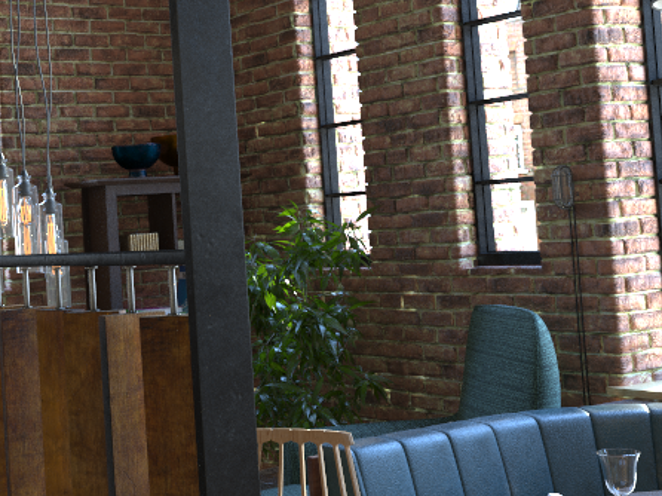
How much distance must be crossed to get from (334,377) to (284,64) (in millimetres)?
1467

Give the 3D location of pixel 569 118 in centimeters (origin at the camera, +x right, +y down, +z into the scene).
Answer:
(81, -45, 466)

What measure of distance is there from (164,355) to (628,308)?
12.2ft

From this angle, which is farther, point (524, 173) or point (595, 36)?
point (524, 173)

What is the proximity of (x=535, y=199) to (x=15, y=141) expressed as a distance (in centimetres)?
229

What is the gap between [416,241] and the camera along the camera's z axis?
5.31 m

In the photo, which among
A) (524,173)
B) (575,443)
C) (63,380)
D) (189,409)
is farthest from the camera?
(524,173)

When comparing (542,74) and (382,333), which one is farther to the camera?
(382,333)

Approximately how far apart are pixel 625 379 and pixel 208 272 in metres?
3.74

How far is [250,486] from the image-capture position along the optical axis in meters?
1.05

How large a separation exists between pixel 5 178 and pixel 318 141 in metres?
2.14

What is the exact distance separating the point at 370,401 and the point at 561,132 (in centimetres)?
153

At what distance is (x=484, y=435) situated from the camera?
3.88m

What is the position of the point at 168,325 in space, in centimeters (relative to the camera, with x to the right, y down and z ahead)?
(-13, 6, 108)

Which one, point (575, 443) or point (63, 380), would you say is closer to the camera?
point (63, 380)

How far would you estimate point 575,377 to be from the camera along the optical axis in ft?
15.5

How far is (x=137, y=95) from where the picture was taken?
6.11 meters

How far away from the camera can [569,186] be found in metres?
4.65

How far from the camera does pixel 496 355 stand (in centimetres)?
460

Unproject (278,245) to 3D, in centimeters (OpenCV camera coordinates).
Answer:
(-24, -1, 604)

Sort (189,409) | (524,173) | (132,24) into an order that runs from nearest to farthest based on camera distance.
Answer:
(189,409)
(524,173)
(132,24)

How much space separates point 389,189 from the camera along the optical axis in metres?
5.42

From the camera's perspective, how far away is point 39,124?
580 centimetres
